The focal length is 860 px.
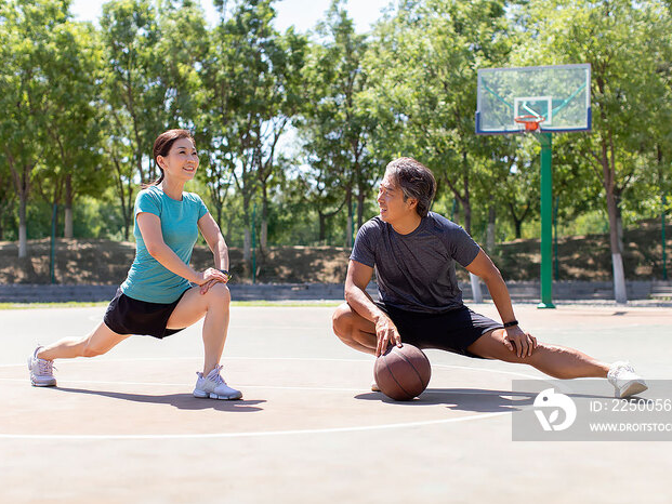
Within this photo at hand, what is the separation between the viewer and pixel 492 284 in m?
5.49

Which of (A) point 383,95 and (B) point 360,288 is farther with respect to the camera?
(A) point 383,95

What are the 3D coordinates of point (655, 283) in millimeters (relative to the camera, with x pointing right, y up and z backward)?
(8653, -865, -23138)

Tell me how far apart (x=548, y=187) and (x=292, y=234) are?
58.4ft

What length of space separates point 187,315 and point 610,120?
57.1ft

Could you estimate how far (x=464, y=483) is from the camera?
326 cm

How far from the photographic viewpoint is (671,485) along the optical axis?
10.6 feet

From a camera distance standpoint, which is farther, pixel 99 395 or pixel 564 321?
pixel 564 321

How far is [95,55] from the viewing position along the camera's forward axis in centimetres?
2886

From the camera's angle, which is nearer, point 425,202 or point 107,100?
point 425,202

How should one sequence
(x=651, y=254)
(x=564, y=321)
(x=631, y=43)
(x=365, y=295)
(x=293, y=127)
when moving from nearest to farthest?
(x=365, y=295) < (x=564, y=321) < (x=631, y=43) < (x=651, y=254) < (x=293, y=127)

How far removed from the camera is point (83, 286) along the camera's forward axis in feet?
78.9

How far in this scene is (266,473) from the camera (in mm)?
3447

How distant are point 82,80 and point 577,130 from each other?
17494 millimetres

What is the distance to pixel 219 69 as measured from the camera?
30477 mm

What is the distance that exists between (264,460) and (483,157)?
72.6 feet

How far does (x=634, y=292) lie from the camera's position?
22908 millimetres

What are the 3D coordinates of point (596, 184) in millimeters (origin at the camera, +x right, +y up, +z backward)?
(8789, 2279, -28778)

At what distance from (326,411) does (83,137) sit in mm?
26813

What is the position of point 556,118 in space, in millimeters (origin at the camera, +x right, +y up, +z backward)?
(4807, 2910, -18598)

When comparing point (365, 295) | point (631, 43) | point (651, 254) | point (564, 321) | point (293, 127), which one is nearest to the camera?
point (365, 295)

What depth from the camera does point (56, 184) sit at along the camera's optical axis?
36.9 metres

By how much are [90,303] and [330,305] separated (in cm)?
617
